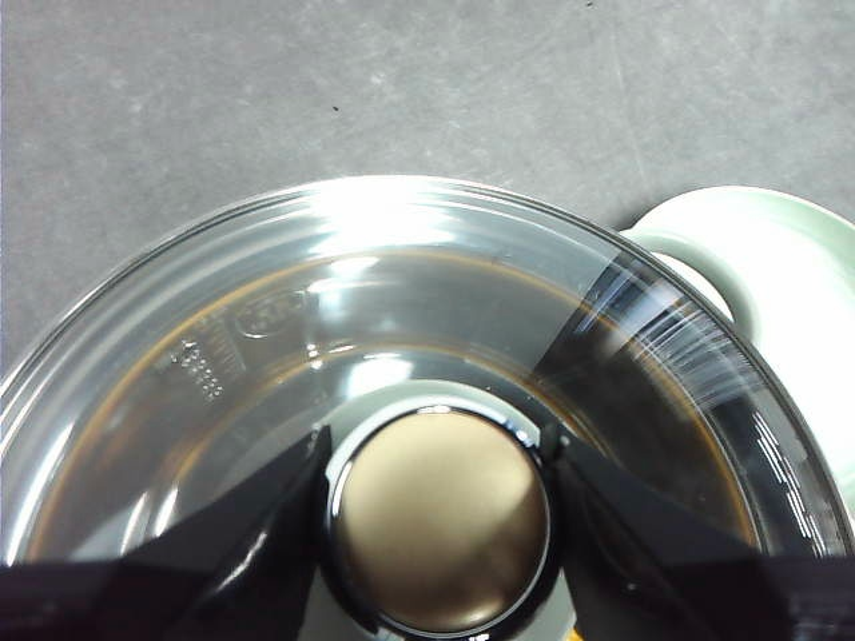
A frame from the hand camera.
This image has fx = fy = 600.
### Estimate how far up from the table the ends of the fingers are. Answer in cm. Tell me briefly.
The tool tip's height over the table is 17.7 centimetres.

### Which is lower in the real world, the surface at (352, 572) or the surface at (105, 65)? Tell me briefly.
Of the surface at (352, 572) and the surface at (105, 65), the surface at (105, 65) is lower.

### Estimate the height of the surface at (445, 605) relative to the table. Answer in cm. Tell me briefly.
The surface at (445, 605) is 19.9 centimetres above the table.

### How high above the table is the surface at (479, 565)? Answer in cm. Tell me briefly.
Relative to the table, the height of the surface at (479, 565) is 20.0 centimetres.

